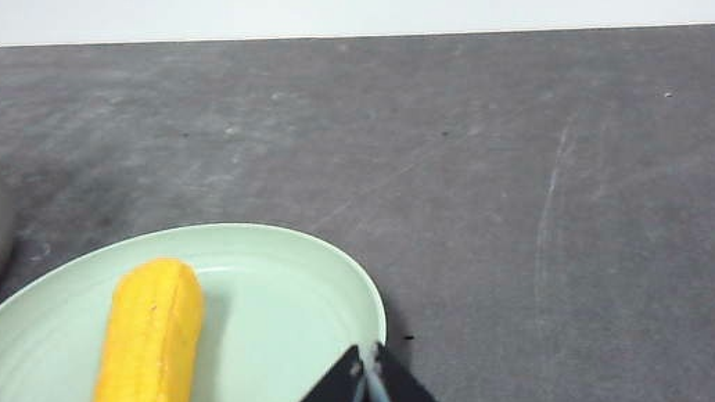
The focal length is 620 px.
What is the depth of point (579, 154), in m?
0.46
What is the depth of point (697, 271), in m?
0.34
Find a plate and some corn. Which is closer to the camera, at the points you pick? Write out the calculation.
Plate: pixel (290, 302), depth: about 33.3 cm
Corn: pixel (142, 392), depth: about 24.4 cm
Comparison: 24.4 < 33.3
Closer: corn
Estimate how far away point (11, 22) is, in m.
0.83
